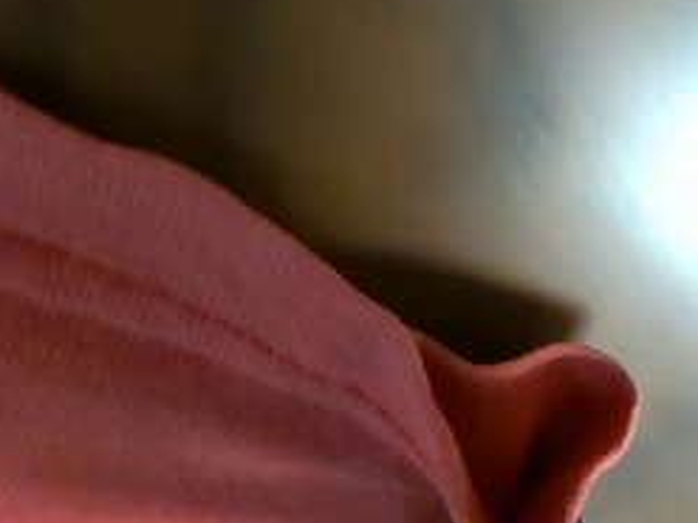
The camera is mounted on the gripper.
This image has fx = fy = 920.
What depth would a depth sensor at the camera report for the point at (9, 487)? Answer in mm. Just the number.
98
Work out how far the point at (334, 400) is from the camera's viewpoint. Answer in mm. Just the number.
91
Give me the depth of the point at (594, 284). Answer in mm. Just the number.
83
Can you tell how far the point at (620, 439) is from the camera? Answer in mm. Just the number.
90
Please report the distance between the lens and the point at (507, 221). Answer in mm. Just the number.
80
